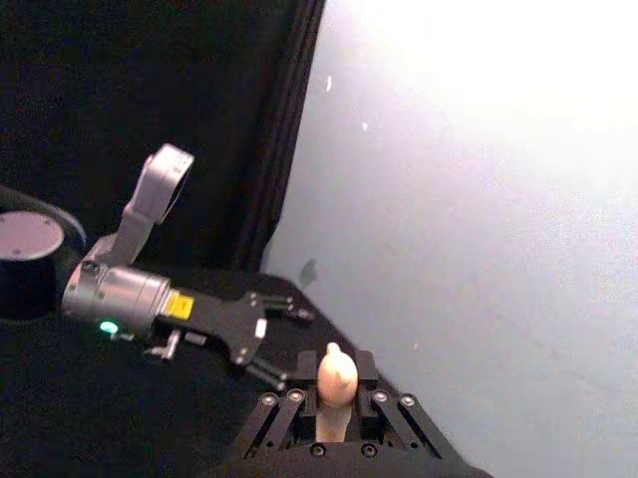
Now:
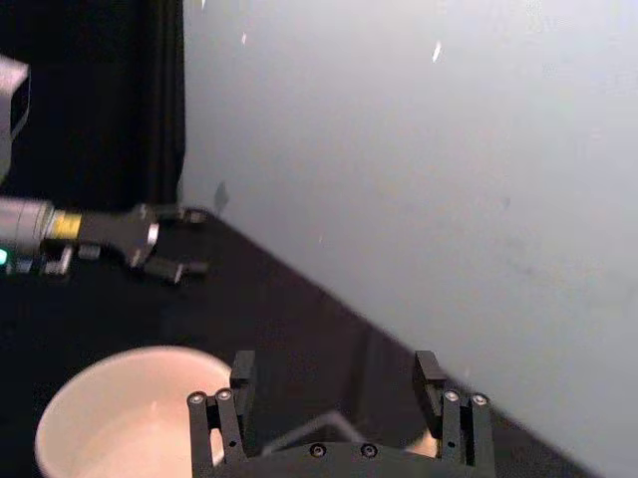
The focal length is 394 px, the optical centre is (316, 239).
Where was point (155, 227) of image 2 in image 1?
[263, 323]
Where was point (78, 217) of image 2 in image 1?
[191, 299]
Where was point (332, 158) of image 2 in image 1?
[445, 264]
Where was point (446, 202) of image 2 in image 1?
[591, 348]
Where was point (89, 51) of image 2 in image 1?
[214, 119]
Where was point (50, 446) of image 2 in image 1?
out of view
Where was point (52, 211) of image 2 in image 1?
[168, 289]
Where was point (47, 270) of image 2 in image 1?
[152, 353]
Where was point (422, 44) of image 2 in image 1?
[578, 167]
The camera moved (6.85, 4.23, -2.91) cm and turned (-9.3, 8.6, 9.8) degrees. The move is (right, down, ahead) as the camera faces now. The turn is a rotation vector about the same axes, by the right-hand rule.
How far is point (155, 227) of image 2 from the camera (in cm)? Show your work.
In image 1: (263, 323)
Lens distortion: small
With the camera's turn undone = (263, 323) rotated by (9.3, -8.6, -9.8) degrees = (213, 272)
Parallax in x = 213 - 155 = 58 px
Pixels from centre = 213 - 316 = -103 px
Depth = (focal length * move right - pixels from centre * move ahead) / parallax = (394 * 6.85 - (-103) * (-2.91)) / 58 = (2698.9 - 299.73) / 58 = 2399.17 / 58 = 41.4 cm
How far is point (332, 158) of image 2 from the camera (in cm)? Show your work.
In image 1: (445, 264)
Lens distortion: small
With the camera's turn undone = (445, 264) rotated by (9.3, -8.6, -9.8) degrees = (380, 184)
Parallax in x = 380 - 332 = 48 px
Pixels from centre = 380 - 316 = 64 px
Depth = (focal length * move right - pixels from centre * move ahead) / parallax = (394 * 6.85 - 64 * (-2.91)) / 48 = (2698.9 - (-186.24)) / 48 = 2885.14 / 48 = 60.1 cm
